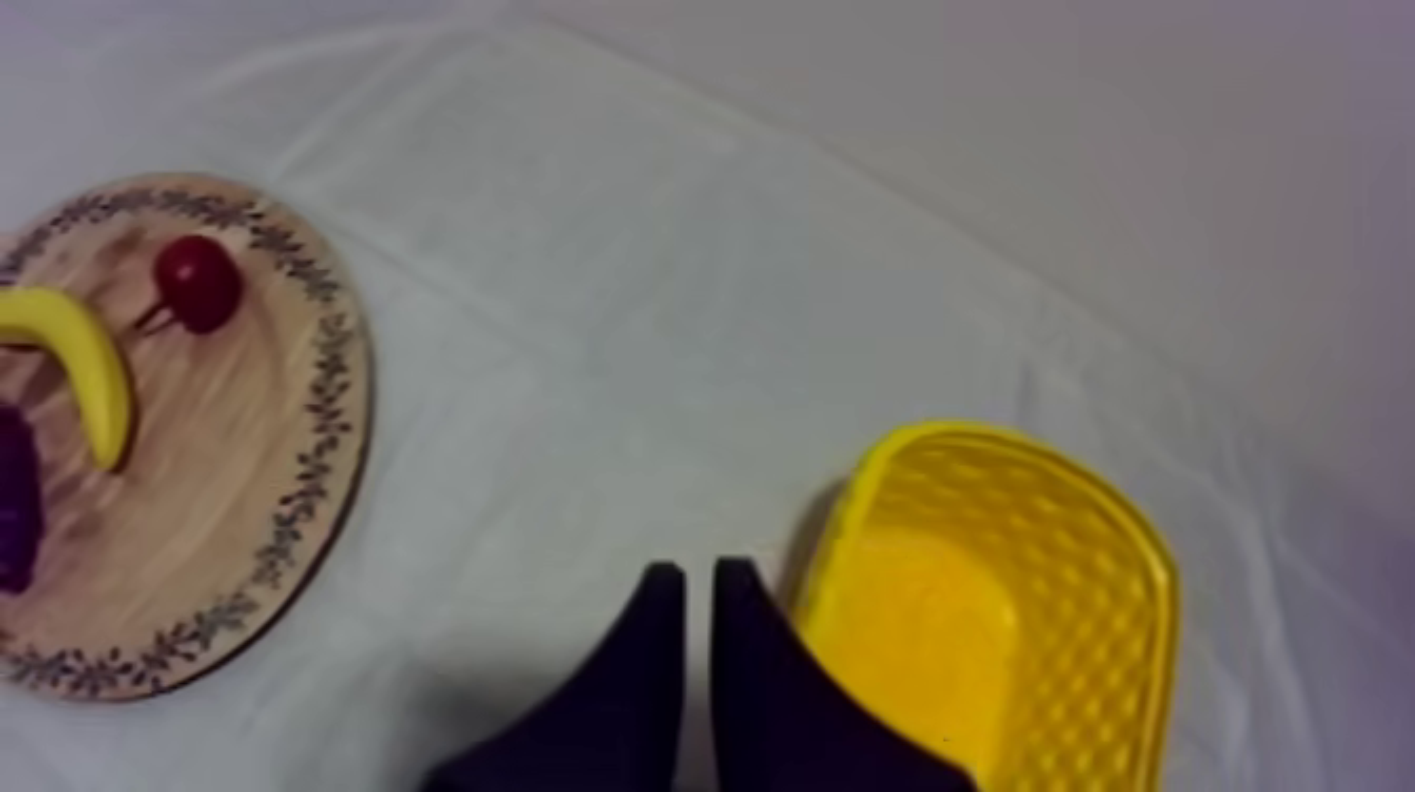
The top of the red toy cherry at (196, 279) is 0.04 m above the work surface.
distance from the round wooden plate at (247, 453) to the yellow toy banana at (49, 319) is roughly 0.14 m
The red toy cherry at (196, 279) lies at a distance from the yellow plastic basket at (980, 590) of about 0.44 m.
